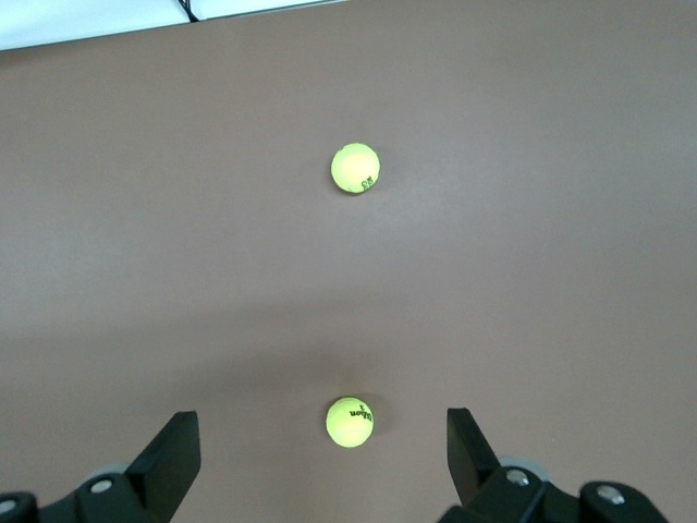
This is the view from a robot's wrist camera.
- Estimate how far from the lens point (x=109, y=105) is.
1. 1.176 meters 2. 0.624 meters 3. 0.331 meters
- 2
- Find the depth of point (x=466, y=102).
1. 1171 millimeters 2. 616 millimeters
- 2
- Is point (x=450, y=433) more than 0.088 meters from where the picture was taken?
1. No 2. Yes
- 2
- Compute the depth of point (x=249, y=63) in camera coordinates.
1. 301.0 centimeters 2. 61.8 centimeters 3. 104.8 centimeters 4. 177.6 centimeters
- 2
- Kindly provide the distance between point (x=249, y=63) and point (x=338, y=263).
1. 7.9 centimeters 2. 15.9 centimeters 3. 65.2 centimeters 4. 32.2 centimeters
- 4
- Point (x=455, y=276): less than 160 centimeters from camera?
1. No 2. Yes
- 2
